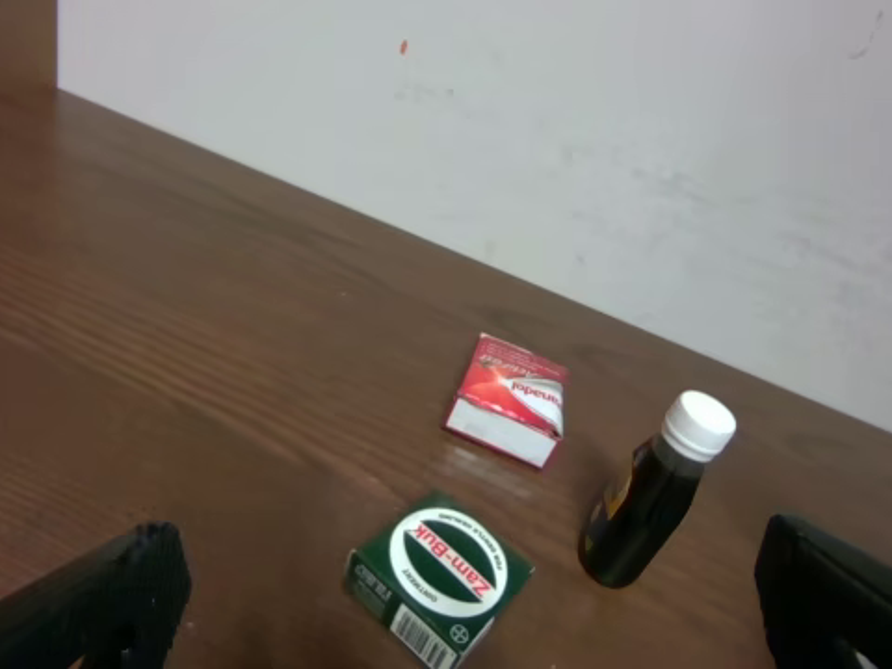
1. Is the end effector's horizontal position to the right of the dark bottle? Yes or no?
No.
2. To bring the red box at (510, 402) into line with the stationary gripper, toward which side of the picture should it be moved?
Left.
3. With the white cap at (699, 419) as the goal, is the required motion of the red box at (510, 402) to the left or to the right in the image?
Right.
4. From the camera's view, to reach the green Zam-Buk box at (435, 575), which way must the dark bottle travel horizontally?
Left.
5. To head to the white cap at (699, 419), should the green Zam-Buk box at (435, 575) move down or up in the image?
Up.
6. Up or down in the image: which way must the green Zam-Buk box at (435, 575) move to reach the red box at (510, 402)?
Up.
